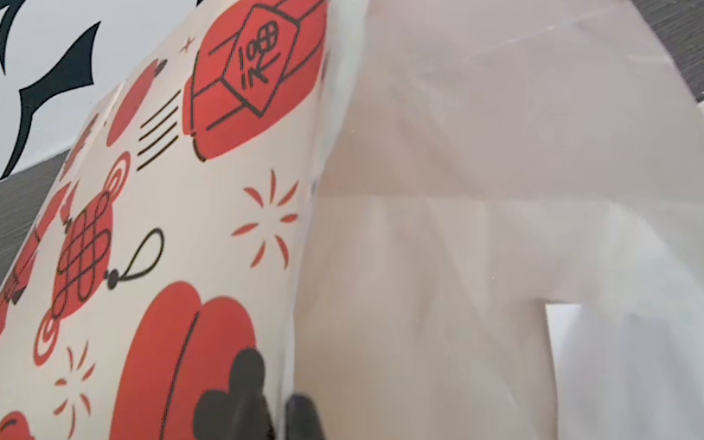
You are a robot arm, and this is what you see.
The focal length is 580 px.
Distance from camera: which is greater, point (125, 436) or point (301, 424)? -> point (125, 436)
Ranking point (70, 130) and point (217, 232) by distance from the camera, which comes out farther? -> point (70, 130)
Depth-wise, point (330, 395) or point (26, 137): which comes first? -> point (330, 395)
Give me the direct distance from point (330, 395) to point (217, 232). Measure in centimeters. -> about 4.2 centimetres
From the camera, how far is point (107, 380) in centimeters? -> about 13.0 centimetres
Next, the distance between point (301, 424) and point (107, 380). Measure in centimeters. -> about 6.2 centimetres
